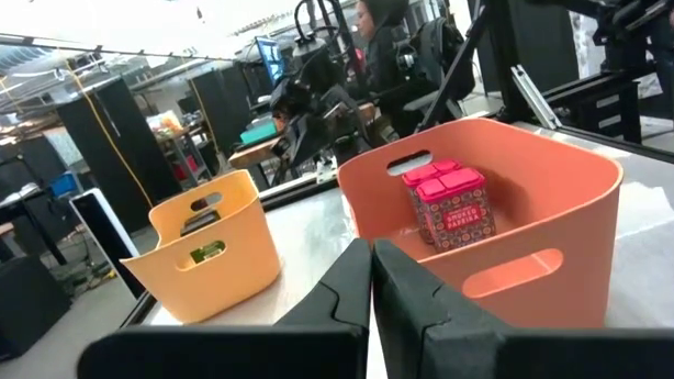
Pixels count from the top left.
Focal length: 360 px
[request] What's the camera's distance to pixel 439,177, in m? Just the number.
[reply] 0.394
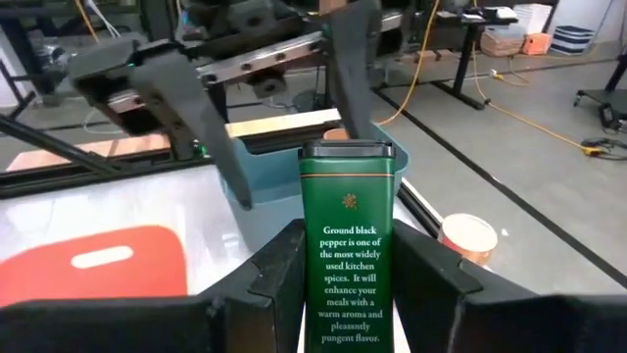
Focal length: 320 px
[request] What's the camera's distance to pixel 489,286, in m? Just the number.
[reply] 0.061
